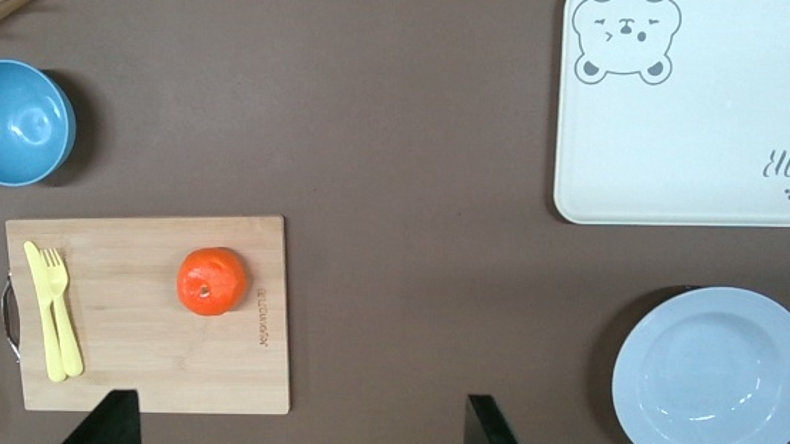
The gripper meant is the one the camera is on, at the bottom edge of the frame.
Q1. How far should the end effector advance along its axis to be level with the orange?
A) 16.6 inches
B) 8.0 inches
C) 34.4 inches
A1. A

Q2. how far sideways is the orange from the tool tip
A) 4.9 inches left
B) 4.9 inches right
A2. A

